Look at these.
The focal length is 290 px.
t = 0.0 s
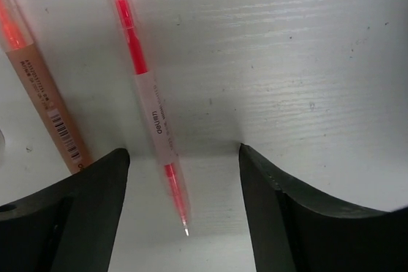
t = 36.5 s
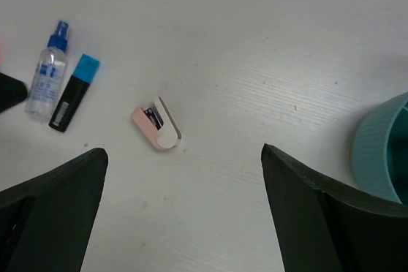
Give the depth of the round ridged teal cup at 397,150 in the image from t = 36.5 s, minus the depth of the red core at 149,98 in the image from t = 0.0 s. 16.5 cm
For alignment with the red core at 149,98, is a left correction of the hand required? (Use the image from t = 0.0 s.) yes
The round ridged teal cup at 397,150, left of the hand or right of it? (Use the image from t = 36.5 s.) right
